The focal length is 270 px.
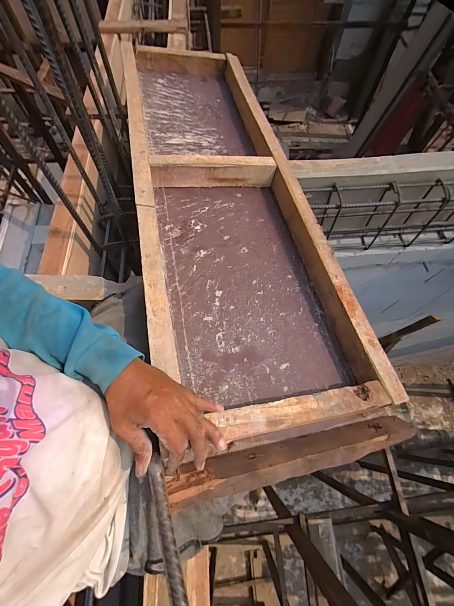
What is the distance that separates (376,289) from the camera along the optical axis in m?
1.31

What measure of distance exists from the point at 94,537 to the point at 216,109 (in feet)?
3.38

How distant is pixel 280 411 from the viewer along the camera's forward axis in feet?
1.22

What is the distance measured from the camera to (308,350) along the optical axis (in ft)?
1.59

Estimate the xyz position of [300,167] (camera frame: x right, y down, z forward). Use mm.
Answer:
(220, -404, 799)

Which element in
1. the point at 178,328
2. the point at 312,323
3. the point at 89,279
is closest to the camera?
the point at 178,328

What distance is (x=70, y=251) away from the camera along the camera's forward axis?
2.086 feet

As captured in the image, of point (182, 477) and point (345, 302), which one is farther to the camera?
point (345, 302)

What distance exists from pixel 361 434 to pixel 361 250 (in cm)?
77.1

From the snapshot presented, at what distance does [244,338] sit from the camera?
0.47 metres

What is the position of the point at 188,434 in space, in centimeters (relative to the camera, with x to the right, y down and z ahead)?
(-4.4, 15.0, 30.7)

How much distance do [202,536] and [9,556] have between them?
22.7 centimetres

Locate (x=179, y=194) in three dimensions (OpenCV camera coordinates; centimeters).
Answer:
(-11.1, -25.2, 62.5)

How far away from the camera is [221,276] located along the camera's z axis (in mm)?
532

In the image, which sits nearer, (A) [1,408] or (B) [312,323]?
(A) [1,408]

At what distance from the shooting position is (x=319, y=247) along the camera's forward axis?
54.0cm

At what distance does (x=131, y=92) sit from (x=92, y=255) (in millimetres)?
446

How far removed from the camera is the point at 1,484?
8.09 inches

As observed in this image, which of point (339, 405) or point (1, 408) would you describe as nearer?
point (1, 408)

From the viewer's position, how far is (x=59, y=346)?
31.6 cm

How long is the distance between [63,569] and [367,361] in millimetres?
482

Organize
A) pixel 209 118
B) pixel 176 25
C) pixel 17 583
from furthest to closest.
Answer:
pixel 176 25
pixel 209 118
pixel 17 583

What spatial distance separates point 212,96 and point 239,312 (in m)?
0.81
